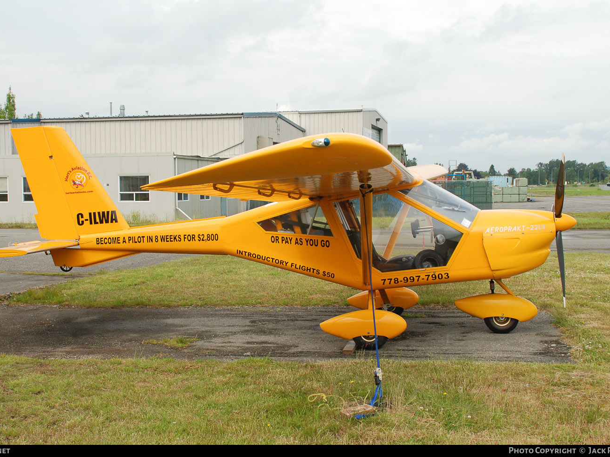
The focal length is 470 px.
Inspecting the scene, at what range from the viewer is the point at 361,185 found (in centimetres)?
590

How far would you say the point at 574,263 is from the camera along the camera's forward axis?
11.5 meters

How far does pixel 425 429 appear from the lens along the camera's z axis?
3630 mm

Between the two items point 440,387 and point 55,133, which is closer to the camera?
point 440,387

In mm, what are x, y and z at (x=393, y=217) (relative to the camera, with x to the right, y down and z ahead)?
(1219, -156, 6530)

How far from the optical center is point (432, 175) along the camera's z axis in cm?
943

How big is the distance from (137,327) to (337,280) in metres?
3.17

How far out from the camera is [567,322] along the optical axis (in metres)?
6.54

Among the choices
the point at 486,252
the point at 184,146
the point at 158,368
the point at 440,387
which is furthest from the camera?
the point at 184,146

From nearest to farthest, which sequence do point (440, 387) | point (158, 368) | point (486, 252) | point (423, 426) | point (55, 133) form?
point (423, 426) < point (440, 387) < point (158, 368) < point (486, 252) < point (55, 133)

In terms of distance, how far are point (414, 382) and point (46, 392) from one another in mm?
3518

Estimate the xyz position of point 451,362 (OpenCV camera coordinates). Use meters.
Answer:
(1.60, 1.46, 5.17)

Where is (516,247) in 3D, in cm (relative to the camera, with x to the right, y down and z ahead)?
(271, 24, 609)

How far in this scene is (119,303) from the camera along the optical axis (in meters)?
8.64

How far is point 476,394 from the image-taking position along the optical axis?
4.21 meters

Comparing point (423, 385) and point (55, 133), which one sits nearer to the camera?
point (423, 385)

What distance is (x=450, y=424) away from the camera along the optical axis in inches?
146

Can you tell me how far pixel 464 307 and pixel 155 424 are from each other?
4.40 meters

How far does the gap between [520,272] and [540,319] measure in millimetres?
1257

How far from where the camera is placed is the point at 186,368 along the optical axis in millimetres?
5220

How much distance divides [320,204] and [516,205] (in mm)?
39089

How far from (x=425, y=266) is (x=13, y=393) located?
4896mm
